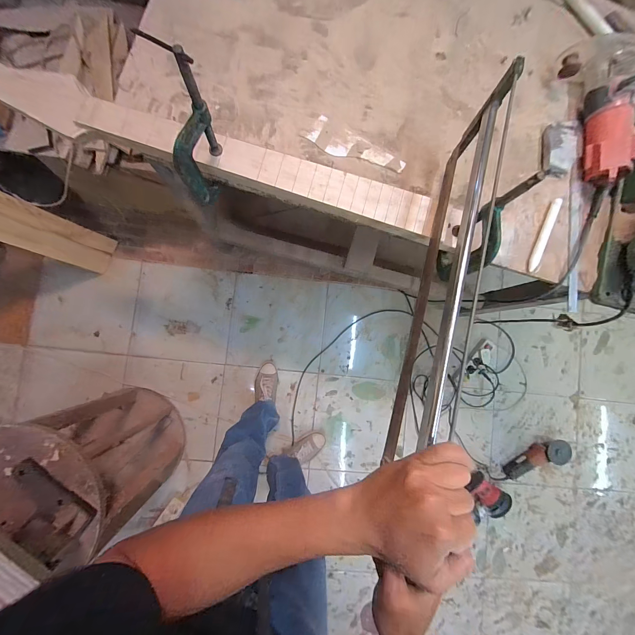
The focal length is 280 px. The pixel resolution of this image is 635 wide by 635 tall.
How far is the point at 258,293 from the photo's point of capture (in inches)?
48.03

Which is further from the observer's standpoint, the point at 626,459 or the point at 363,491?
the point at 626,459

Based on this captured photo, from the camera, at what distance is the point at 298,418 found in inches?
46.28

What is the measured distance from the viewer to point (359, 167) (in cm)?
52.6

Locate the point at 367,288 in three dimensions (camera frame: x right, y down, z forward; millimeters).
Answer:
(220, -129, 1217)

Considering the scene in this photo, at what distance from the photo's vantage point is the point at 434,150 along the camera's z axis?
53.8 centimetres

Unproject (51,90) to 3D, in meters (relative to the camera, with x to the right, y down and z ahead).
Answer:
(-0.463, -0.396, 0.485)

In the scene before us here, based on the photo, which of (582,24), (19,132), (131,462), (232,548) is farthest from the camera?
(131,462)

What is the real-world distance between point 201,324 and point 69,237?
55.9cm

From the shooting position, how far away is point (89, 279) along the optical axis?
1.168 meters

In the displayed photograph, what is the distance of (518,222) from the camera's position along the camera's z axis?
545 mm

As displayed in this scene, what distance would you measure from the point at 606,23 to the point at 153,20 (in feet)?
2.869

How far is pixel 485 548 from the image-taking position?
117.4 centimetres

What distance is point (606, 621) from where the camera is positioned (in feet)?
3.845

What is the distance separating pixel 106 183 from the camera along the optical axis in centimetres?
105.2

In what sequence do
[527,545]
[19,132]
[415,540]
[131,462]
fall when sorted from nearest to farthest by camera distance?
[415,540]
[19,132]
[131,462]
[527,545]

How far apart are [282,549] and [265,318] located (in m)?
0.991

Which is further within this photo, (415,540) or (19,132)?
(19,132)

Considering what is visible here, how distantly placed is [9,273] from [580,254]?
6.353 feet

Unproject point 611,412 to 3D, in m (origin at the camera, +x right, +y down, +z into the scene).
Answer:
(1.325, 0.426, 1.256)

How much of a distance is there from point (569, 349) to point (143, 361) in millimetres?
1870

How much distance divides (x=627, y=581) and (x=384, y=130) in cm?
202.3

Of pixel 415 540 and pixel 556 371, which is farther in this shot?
pixel 556 371
